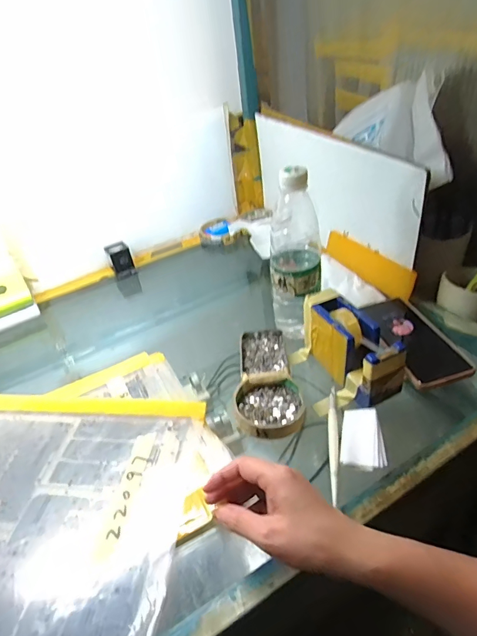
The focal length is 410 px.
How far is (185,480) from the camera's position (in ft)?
1.38

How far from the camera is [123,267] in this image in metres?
0.79

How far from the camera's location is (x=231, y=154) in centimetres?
87.7

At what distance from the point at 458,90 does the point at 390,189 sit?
0.596ft

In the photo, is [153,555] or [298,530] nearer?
[298,530]

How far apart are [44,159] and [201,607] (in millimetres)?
785

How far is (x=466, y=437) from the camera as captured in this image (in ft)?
1.42

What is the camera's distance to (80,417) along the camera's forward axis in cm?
50.0

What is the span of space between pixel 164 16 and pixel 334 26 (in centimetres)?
32.2

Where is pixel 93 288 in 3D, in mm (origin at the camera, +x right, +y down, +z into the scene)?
(-301, -60, 848)

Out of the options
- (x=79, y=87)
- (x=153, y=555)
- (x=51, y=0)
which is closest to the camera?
(x=153, y=555)

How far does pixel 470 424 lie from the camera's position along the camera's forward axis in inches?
17.49

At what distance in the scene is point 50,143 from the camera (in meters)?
0.78

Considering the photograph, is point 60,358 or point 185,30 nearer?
point 185,30

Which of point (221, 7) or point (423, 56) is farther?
point (221, 7)

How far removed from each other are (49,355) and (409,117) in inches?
31.04

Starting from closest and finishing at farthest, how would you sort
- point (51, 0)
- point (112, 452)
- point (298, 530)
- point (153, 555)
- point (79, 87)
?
point (298, 530), point (153, 555), point (112, 452), point (51, 0), point (79, 87)

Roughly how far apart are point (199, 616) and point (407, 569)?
0.17 m

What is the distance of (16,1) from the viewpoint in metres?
0.67

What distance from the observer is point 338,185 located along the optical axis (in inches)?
26.73

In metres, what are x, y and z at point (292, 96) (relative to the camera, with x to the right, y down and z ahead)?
(0.135, -0.550, 1.014)

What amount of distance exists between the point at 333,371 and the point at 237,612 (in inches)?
10.65

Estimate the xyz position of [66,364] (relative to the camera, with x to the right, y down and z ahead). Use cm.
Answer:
(-36.9, 9.9, 87.5)
